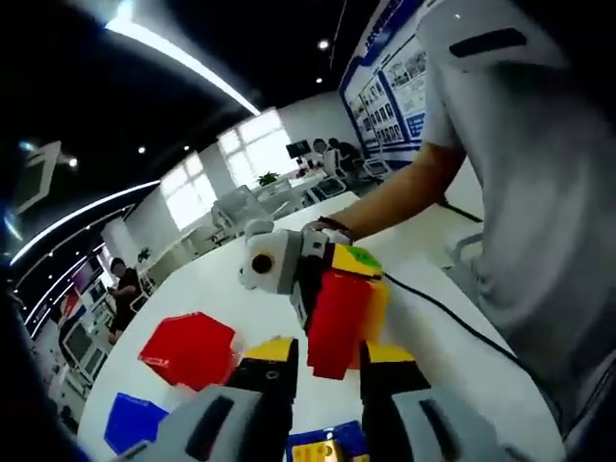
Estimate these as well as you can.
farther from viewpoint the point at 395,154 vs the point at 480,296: the point at 395,154
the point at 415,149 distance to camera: 209.9 cm
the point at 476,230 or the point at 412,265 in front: the point at 412,265
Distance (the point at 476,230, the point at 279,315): 50.4 cm
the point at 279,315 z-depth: 32.6 cm
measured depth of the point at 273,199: 202.5 cm
